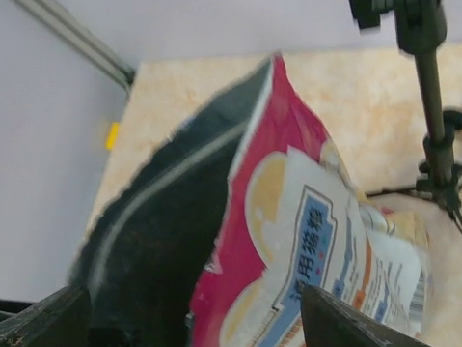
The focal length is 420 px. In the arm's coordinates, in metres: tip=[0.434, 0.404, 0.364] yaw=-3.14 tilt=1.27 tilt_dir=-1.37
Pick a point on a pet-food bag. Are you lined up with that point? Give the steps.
Pet-food bag: at (306, 234)
Going straight down, the gripper lands at: (250, 310)
Gap right in the picture: about 0.021 m
Gap up in the picture: about 0.041 m
Picture right, in the arm's axes = (cos(yaw), sin(yaw)) = (cos(-3.14), sin(-3.14)) = (-1.000, -0.002)
Picture up, in the arm's axes = (-sin(yaw), cos(yaw)) = (0.002, -1.000)
Move = gap right * picture right + gap up * picture up = 0.021 * (-1.000, -0.002) + 0.041 * (0.002, -1.000) = (-0.021, -0.041) m
Goal = tip + move = (0.434, 0.404) + (-0.021, -0.041) = (0.413, 0.363) m
Length of the move = sqrt((-0.021)^2 + (-0.041)^2) = 0.046 m
Lined up (within 0.02 m)? 0.046 >= 0.02, so no
